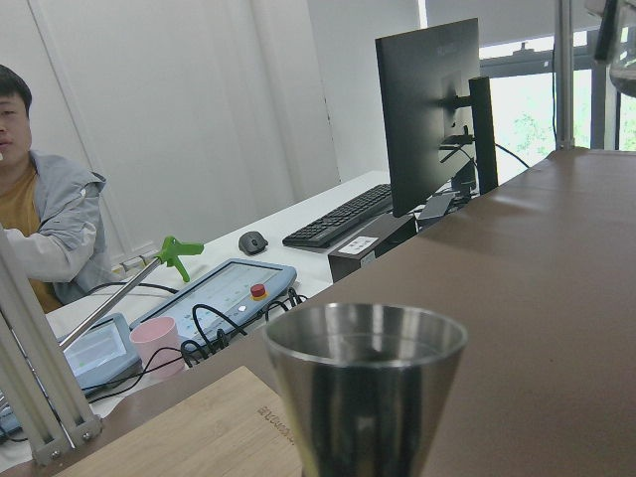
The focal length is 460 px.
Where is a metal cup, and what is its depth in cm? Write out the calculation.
Pixel: (365, 372)
Edges: (278, 390), (448, 390)
Apparent span = 448 - 278 = 170 px
Actual span ≈ 3.8 cm
Distance from the camera = focal length · actual span / apparent span = 460 · 3.8 / 170 = 10.3 cm
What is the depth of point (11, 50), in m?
1.97
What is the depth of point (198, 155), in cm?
258.1
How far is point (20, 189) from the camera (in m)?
1.19
